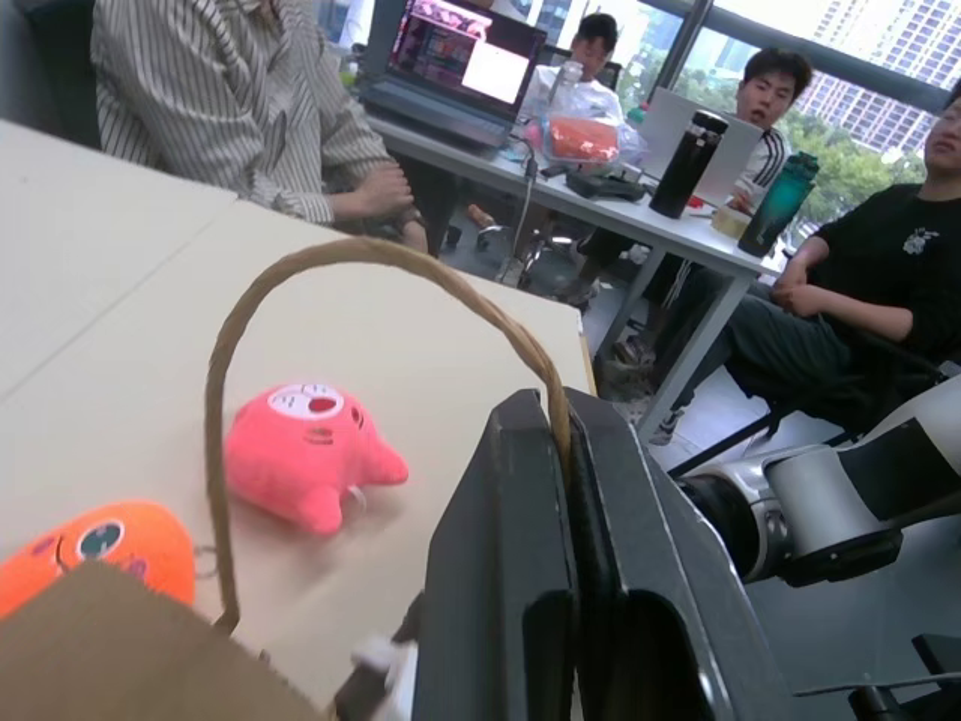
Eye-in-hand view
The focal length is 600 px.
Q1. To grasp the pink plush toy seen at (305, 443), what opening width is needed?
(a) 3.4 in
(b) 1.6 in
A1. a

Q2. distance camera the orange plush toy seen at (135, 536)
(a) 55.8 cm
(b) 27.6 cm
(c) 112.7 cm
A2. b

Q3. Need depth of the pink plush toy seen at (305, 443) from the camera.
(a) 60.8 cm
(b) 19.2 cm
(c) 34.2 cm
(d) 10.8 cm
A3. c

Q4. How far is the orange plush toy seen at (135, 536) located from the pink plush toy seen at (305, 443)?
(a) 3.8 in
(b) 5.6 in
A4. a

